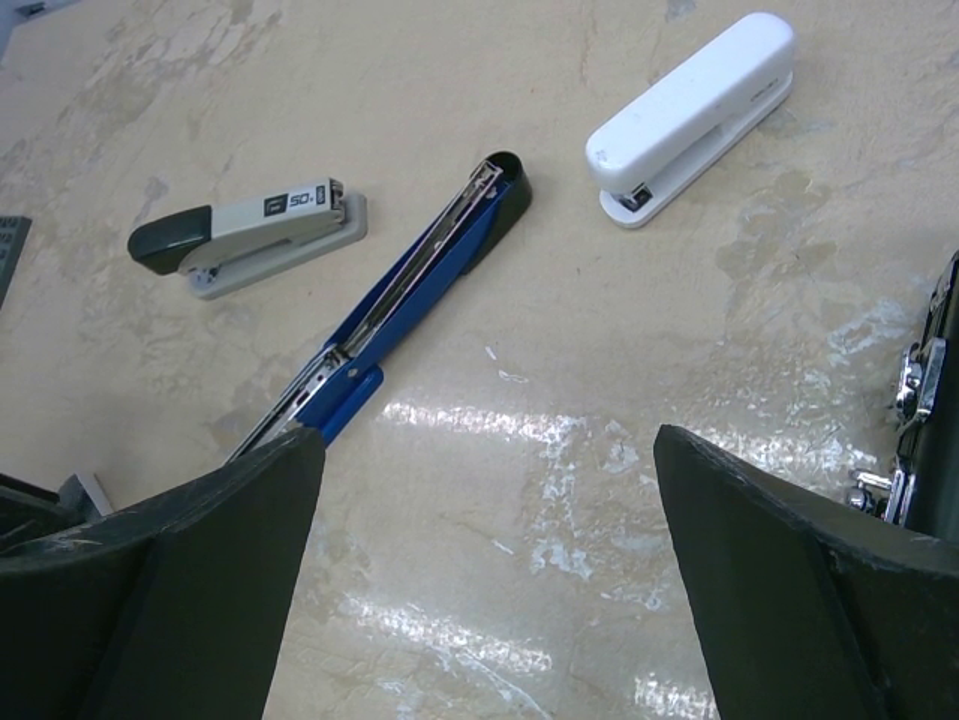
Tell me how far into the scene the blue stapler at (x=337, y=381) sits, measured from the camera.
0.324 metres

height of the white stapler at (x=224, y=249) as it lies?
0.060 metres

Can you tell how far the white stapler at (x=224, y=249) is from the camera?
0.373 metres

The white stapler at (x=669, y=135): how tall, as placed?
0.053 metres

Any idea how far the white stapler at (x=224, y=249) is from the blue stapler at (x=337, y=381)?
0.129 metres

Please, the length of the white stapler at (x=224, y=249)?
0.149 metres

